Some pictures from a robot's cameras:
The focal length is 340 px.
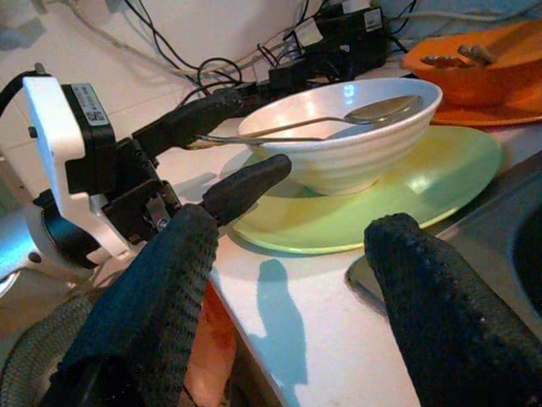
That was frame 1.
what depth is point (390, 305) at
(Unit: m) about 0.087 m
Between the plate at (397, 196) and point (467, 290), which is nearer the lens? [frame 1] point (467, 290)
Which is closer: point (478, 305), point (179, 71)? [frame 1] point (478, 305)
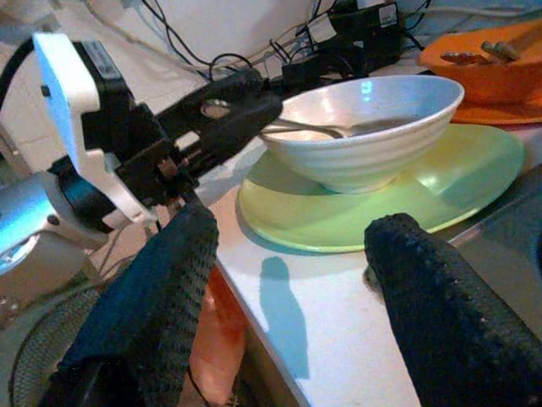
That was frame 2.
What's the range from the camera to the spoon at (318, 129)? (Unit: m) about 0.294 m
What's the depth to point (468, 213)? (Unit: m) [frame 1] about 0.223 m
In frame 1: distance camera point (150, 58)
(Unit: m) about 0.692 m
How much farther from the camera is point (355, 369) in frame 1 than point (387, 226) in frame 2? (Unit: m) 0.059 m
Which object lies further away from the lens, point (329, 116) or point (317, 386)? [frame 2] point (329, 116)
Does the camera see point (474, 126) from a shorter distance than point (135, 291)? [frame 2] no
